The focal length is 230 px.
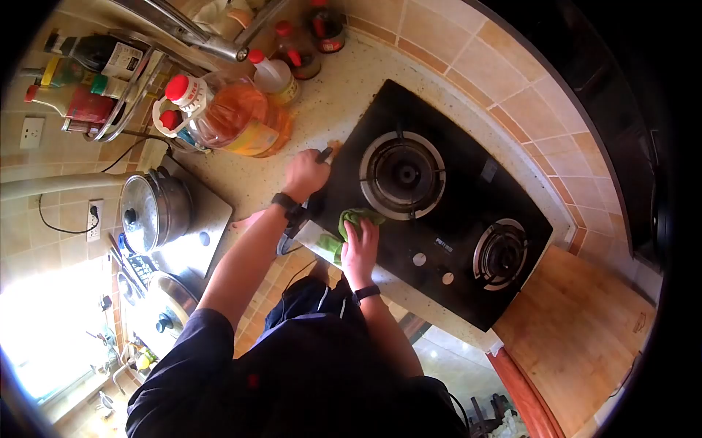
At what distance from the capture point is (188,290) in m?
0.589

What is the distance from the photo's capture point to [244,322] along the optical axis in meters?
1.501

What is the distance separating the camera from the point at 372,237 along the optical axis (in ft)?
1.728

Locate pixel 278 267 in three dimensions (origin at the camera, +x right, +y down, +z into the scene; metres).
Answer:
(-0.320, 0.331, 1.431)

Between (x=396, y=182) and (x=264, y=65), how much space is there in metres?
0.396

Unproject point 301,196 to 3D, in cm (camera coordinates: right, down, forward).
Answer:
(-5.1, -3.9, 42.9)

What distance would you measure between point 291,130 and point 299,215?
255mm

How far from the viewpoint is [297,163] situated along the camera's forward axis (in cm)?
45.0

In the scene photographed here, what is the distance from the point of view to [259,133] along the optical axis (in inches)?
16.28

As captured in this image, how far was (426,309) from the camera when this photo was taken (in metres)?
0.573

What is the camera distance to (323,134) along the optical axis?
55.4 cm

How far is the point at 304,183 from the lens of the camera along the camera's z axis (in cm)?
42.8

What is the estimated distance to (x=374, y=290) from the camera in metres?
0.500

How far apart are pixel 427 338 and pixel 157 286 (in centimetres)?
165.0

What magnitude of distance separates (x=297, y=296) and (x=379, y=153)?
47.1 centimetres

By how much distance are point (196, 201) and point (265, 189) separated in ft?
0.718

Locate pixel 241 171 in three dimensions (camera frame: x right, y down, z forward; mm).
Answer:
(-244, -131, 598)
